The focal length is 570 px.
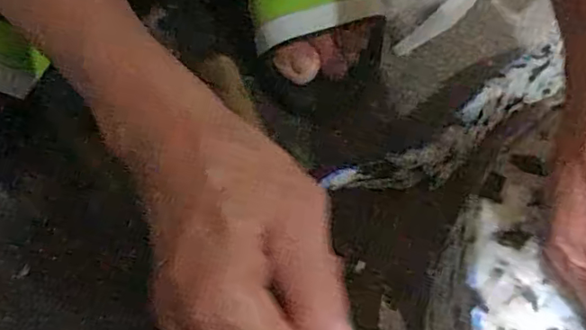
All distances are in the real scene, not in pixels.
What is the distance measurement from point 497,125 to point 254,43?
0.633 ft

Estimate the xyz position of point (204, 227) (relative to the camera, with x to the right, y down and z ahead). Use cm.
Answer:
(-3.2, 2.2, 20.4)

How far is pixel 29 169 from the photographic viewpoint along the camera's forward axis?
397 millimetres

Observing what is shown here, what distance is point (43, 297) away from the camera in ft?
1.144

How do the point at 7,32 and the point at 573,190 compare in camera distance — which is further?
the point at 7,32

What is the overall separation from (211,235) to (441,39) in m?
0.350

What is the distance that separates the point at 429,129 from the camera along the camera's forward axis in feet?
1.449

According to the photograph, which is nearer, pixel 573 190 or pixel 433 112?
pixel 573 190

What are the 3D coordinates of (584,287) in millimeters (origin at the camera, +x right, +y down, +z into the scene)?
(122, 51, 263)

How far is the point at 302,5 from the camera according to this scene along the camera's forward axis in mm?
438

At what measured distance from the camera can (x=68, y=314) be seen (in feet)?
1.106

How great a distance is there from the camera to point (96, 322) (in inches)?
13.16

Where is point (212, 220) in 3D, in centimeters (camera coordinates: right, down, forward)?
(-3.0, 2.0, 20.5)

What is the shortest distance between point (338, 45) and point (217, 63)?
181 mm

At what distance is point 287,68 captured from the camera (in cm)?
43.1

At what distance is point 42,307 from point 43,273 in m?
0.025

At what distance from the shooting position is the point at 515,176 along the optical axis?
30.8 cm

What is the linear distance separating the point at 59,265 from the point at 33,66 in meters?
0.159

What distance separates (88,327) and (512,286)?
229 mm

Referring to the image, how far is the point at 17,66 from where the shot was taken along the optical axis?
412mm
